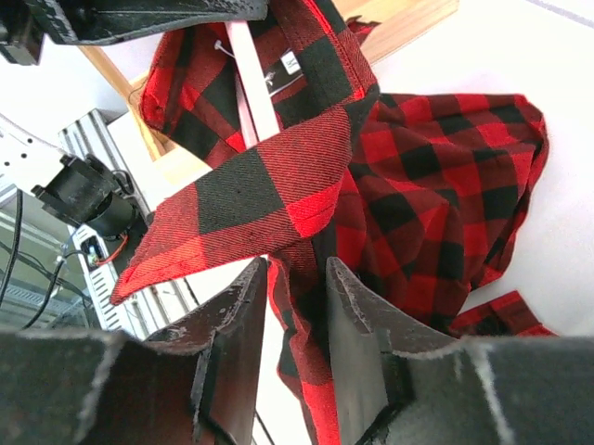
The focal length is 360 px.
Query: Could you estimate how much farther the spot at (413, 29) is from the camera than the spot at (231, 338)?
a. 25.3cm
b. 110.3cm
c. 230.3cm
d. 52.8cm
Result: d. 52.8cm
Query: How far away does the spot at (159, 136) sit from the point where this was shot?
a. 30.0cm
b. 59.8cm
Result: b. 59.8cm
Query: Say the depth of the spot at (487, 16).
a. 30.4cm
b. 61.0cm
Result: b. 61.0cm
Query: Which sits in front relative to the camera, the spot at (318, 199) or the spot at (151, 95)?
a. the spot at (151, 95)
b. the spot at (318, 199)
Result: b. the spot at (318, 199)
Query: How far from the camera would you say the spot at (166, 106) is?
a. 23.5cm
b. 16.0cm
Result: a. 23.5cm
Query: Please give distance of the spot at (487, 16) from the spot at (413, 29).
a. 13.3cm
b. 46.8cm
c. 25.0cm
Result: a. 13.3cm
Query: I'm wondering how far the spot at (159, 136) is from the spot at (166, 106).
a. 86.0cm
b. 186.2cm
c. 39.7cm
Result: c. 39.7cm
